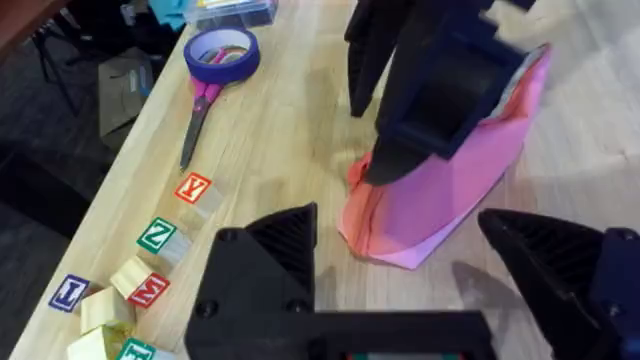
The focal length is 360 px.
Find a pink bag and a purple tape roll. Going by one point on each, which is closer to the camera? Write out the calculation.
Pink bag: pixel (403, 215), depth ~ 26.7 cm
Purple tape roll: pixel (232, 71), depth ~ 45.9 cm
Depths: 26.7 < 45.9
Closer to the camera: pink bag
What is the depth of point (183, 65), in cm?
53.1
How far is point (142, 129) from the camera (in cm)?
47.0
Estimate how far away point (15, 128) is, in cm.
211.2
